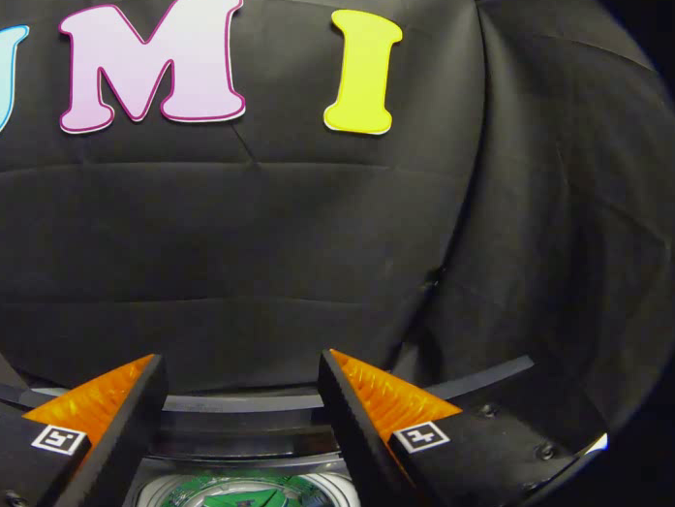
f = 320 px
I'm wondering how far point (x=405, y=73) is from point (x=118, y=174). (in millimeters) 601
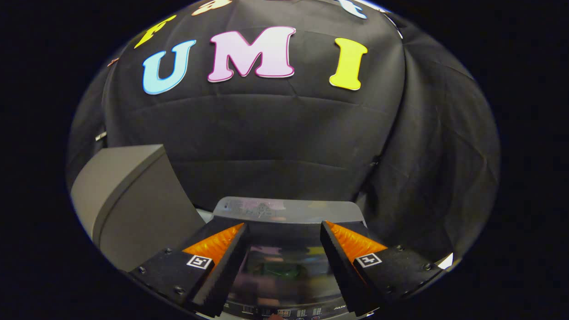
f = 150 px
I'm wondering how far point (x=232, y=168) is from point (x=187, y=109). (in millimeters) 388
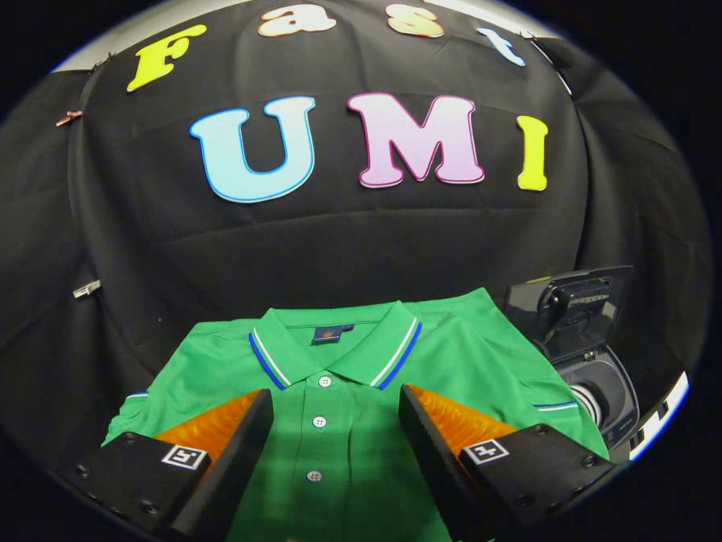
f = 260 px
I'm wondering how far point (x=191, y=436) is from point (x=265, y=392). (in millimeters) 64
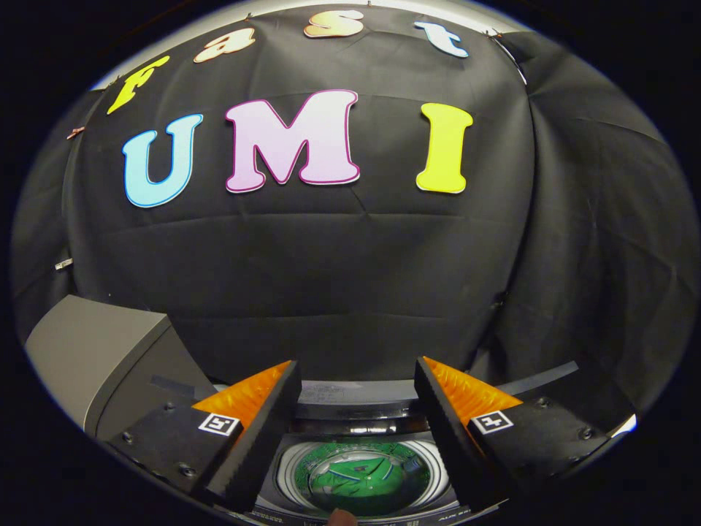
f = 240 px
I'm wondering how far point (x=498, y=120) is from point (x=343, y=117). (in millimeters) 455
